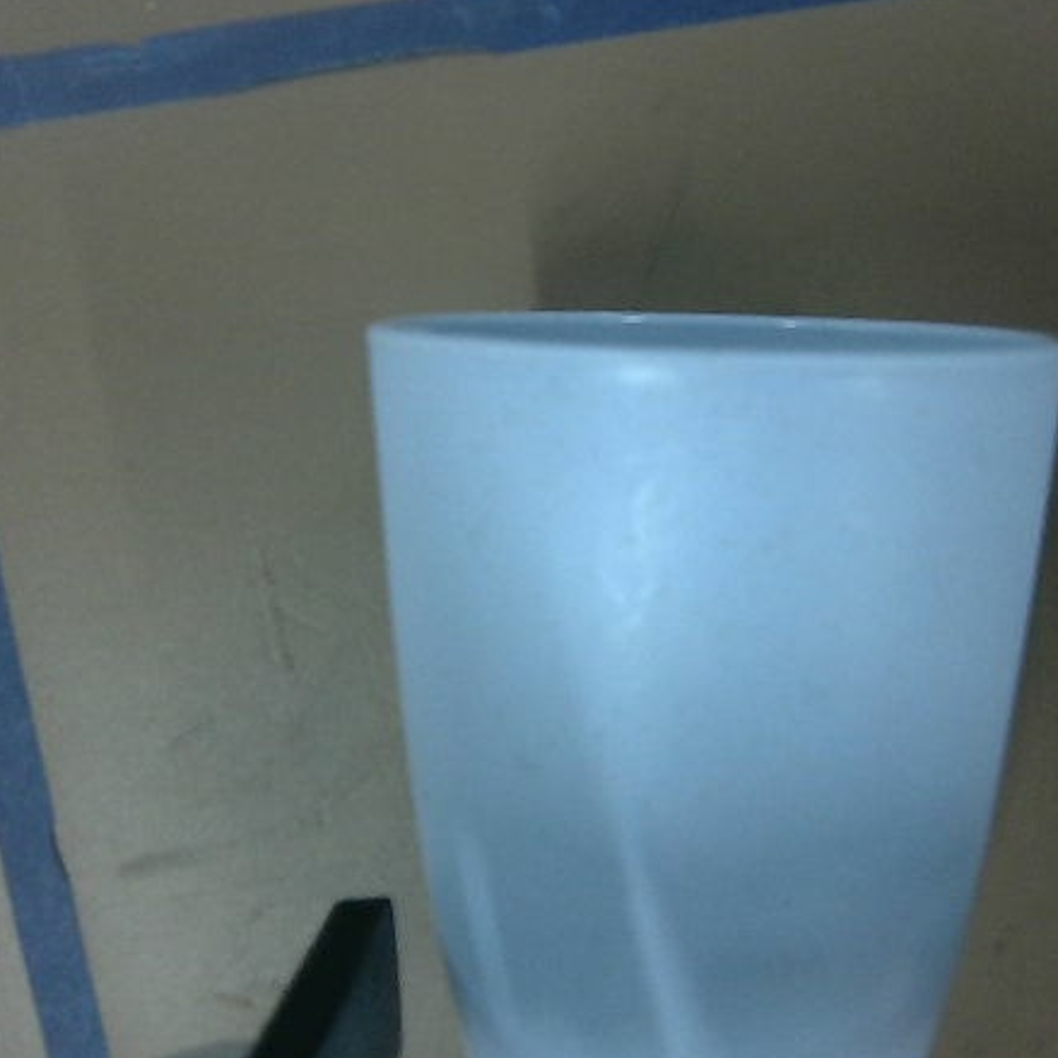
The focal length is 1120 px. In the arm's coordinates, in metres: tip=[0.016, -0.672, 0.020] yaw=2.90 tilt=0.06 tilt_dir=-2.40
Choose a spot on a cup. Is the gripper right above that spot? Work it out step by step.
Cup: at (714, 557)
Where the gripper would land: (729, 917)
Error right in the picture: about -0.006 m
Error up in the picture: about 0.057 m
Picture right, in the arm's axes = (cos(yaw), sin(yaw)) = (cos(2.90), sin(2.90)) = (-0.971, 0.239)
Picture up, in the arm's axes = (-sin(yaw), cos(yaw)) = (-0.239, -0.971)
Move = error right * picture right + error up * picture up = -0.006 * (-0.971, 0.239) + 0.057 * (-0.239, -0.971) = (-0.008, -0.057) m
Goal = tip + move = (0.016, -0.672) + (-0.008, -0.057) = (0.008, -0.729) m
Distance to move = sqrt((-0.008)^2 + (-0.057)^2) = 0.058 m
Lined up (within 0.02 m)? 0.058 >= 0.02, so no
